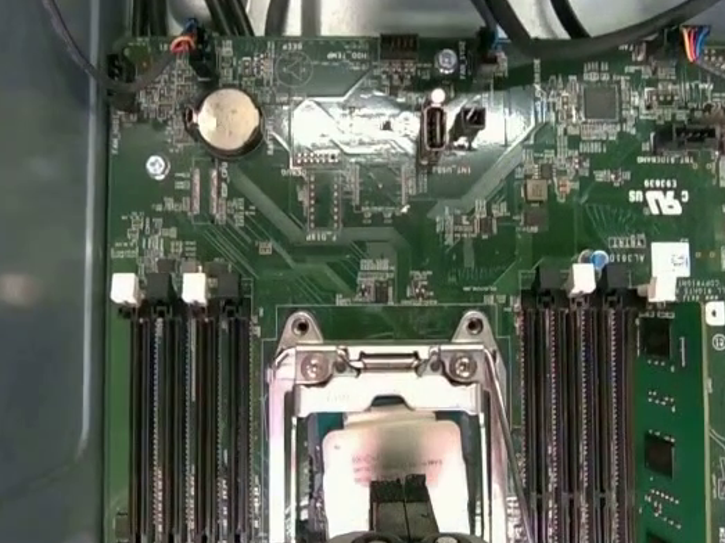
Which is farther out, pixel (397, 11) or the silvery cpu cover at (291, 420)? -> Pixel (397, 11).
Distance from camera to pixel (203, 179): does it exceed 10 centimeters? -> Yes.
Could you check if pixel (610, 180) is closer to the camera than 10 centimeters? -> No.
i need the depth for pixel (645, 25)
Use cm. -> Approximately 17.5 centimeters.
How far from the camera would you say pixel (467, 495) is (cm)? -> Approximately 16.7 centimeters.
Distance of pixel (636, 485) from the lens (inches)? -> Approximately 6.6 inches.
